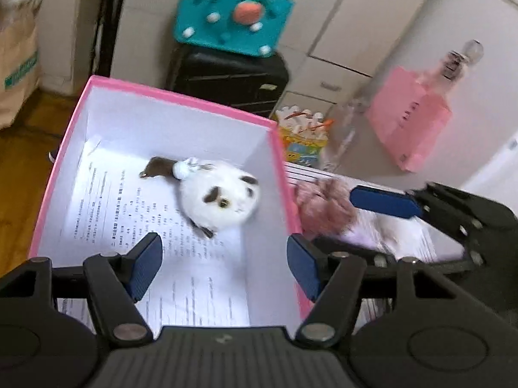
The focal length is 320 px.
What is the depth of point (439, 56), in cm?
89.7
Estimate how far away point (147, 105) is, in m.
0.317
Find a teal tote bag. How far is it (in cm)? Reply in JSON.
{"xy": [232, 16], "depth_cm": 77.9}
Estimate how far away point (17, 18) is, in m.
0.776
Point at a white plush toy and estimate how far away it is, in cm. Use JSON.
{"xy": [217, 196], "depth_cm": 31.3}
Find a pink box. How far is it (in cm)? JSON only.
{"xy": [175, 97], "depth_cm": 31.5}
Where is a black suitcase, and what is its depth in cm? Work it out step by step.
Position in the image: (230, 76)
Opposite edges: (171, 57), (285, 88)
Size in pixels = √((285 − 171)² + (88 − 57)²) = 118 px
True size ≈ 36.2 cm
Distance from the camera = focal length × true size / size in pixels = 320 × 36.2 / 118 = 98.2 cm
